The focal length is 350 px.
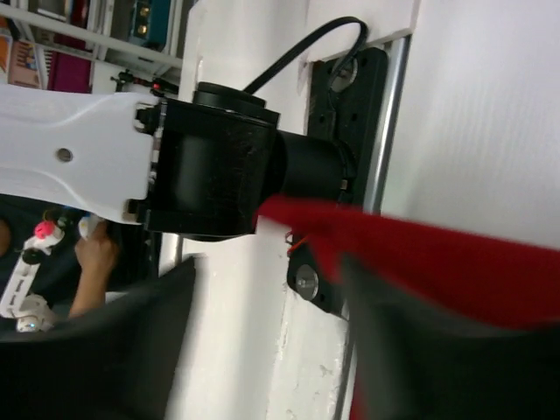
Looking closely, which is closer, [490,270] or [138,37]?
[490,270]

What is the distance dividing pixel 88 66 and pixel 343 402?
2178 millimetres

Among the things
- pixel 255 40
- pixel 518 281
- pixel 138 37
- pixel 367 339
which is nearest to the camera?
pixel 367 339

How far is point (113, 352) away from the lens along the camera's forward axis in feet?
0.203

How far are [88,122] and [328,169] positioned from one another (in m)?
0.151

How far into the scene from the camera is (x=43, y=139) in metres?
0.150

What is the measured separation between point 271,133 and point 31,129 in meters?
0.114

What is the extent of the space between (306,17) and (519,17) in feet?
0.701

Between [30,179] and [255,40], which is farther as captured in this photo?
[255,40]

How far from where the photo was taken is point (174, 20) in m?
1.682

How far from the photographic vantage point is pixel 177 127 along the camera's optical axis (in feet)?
0.552

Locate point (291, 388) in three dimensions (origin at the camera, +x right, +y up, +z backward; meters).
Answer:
(0.009, -0.160, -0.312)

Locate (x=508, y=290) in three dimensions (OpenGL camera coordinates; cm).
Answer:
(9.6, -3.3, -14.4)

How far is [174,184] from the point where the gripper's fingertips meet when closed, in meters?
0.066

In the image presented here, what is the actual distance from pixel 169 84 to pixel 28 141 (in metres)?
2.058

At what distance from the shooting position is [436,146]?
20.6 centimetres

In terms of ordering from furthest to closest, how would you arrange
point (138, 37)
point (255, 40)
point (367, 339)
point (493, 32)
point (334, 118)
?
point (138, 37), point (255, 40), point (334, 118), point (493, 32), point (367, 339)

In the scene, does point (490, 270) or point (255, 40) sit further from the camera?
point (255, 40)

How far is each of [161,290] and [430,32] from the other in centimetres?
22.0

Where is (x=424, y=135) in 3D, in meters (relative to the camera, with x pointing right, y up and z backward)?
(0.089, 0.048, -0.214)

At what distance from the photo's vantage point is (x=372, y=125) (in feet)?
0.809

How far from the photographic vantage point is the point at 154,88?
197.7 centimetres

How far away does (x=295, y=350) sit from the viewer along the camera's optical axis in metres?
0.312

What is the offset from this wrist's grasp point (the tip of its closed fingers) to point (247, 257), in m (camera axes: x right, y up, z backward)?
(-0.036, -0.035, -0.268)

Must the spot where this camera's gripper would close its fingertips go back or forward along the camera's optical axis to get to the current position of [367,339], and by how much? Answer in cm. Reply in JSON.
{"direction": "back", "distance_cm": 6.8}

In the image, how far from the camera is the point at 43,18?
56.13 inches

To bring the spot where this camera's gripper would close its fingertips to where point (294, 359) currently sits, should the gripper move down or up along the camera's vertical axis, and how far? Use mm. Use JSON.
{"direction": "down", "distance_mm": 113}
